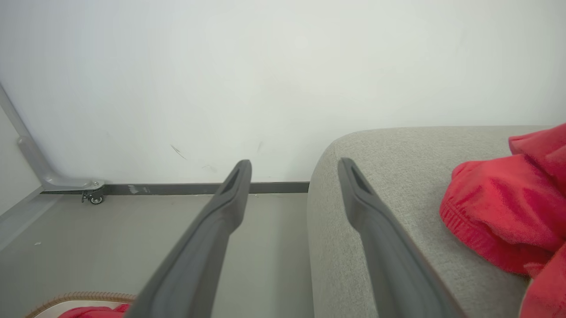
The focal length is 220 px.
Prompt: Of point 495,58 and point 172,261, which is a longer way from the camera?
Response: Point 495,58.

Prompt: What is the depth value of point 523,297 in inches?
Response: 5.5 inches.

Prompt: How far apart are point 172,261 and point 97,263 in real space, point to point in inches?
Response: 28.9 inches.

